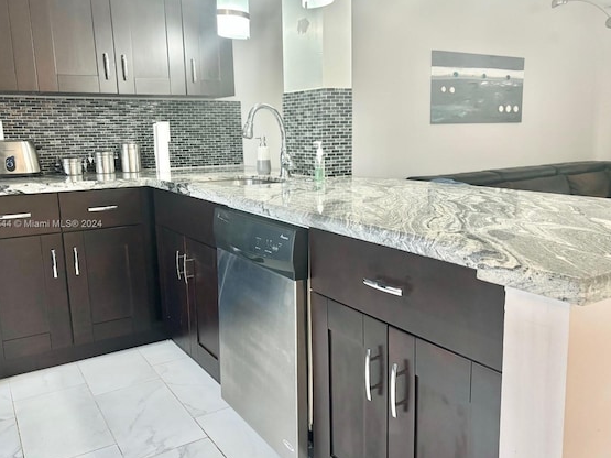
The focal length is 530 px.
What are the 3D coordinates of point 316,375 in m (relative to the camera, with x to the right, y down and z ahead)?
(0.03, 0.43, 1.55)

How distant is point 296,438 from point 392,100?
287 centimetres

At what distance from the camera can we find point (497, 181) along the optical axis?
375cm

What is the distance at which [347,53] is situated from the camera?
8.58ft

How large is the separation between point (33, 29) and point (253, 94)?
1344mm

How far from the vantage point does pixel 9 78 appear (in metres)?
2.60

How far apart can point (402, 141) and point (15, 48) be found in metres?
2.59

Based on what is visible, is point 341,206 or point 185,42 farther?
point 185,42

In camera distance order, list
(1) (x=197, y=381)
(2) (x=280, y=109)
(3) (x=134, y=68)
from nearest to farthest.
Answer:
1. (1) (x=197, y=381)
2. (3) (x=134, y=68)
3. (2) (x=280, y=109)

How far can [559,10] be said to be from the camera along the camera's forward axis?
472 centimetres

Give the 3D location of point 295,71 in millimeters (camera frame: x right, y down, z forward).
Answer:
(-51, -819, 2735)

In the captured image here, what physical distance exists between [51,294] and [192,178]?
866 millimetres

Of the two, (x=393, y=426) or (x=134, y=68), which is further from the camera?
(x=134, y=68)

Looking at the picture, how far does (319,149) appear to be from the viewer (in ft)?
7.72

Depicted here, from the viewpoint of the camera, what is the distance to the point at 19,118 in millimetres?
2865

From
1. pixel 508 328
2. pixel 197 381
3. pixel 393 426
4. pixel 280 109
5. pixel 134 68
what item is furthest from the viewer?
pixel 280 109

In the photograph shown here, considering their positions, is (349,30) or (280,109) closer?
(349,30)

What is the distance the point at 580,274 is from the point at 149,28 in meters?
2.75

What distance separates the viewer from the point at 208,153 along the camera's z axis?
3465 mm

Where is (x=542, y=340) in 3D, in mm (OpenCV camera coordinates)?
(391, 185, 870)

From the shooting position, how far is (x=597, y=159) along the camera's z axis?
5.34 metres

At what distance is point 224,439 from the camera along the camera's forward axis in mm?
1947

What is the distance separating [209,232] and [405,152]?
231cm
